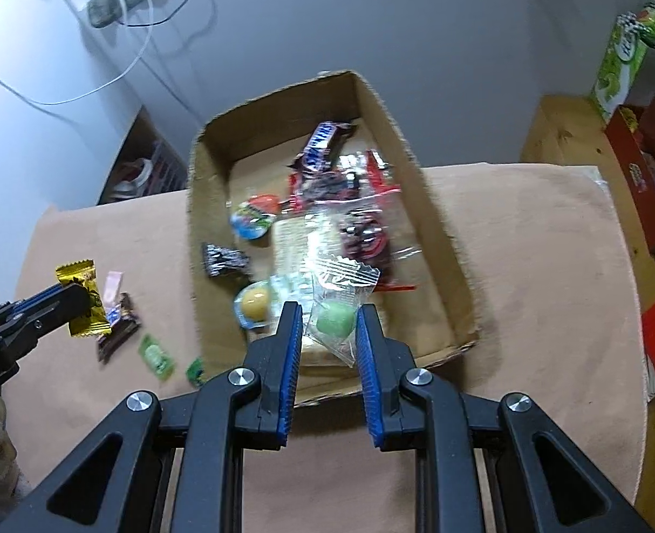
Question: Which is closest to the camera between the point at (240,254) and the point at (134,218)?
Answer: point at (240,254)

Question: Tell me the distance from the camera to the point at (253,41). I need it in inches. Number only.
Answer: 20.7

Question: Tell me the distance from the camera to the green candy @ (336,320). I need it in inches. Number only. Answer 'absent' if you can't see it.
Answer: 4.9

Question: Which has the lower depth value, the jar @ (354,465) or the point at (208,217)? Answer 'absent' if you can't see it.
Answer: absent

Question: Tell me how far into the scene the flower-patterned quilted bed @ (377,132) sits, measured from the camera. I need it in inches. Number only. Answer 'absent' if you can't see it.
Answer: absent

